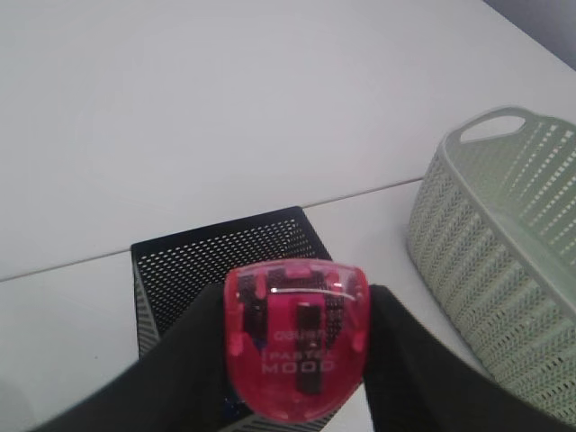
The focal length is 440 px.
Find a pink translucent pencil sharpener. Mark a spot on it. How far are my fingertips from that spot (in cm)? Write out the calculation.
Where the fingertips would meet: at (296, 317), depth ≈ 12.0 cm
Pink translucent pencil sharpener: at (299, 312), depth ≈ 10.3 cm
Ahead = object depth - fingertip depth = 10.3 - 12.0 = -1.7 cm
Right of the fingertips ≈ 0.0 cm
Down from the fingertips ≈ -0.6 cm
Straight-line distance = sqrt(ahead^2 + right^2 + down^2) = sqrt((-1.7)^2 + 0.0^2 + (-0.6)^2) = 1.8 cm
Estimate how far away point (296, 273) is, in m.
0.106
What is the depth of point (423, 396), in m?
0.070
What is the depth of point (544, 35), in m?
0.709
